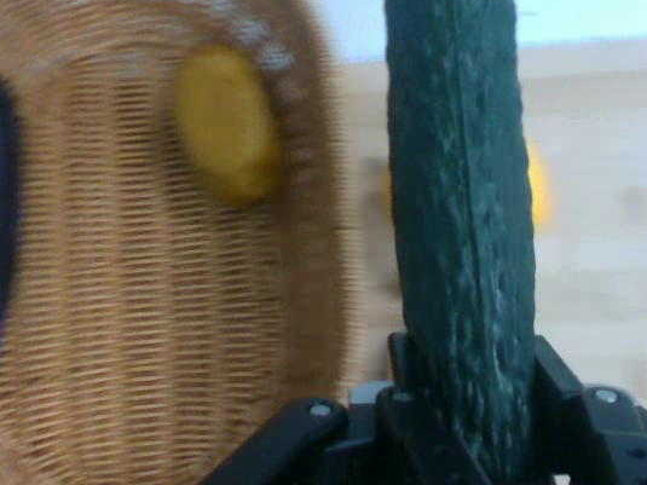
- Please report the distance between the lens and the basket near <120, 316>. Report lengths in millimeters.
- Approximately 420 mm.
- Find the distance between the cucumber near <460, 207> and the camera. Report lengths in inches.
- Approximately 5.9 in.
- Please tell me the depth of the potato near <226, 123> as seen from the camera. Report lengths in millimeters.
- Approximately 381 mm.
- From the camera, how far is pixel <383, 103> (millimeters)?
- Approximately 437 mm.
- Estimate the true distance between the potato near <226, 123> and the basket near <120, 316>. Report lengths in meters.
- Approximately 0.128 m.
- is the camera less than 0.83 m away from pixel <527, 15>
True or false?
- True.
